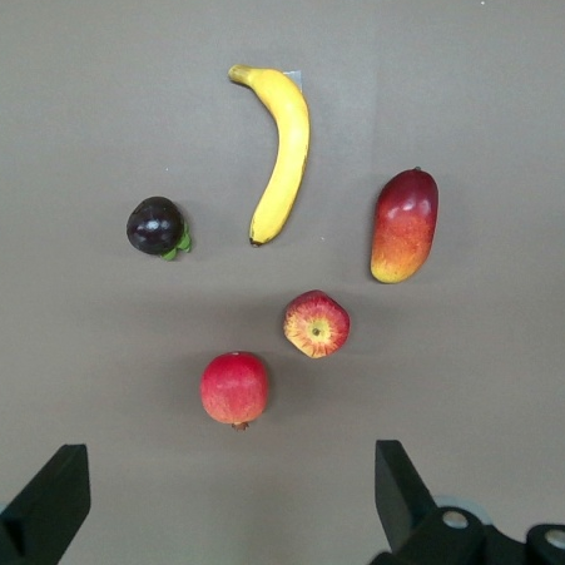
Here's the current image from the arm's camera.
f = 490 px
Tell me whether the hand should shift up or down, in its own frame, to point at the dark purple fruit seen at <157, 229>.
Move up.

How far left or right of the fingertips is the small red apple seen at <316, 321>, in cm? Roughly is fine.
Probably 6 centimeters to the right.

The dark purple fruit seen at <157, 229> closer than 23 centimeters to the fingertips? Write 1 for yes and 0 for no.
0

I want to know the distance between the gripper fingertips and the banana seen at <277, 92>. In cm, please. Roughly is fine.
41 centimeters.

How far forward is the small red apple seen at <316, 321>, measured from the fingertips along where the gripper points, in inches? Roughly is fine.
13 inches along the approach axis.

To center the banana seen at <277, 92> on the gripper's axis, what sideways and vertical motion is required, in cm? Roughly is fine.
It's 2 centimeters to the right and 21 centimeters up.

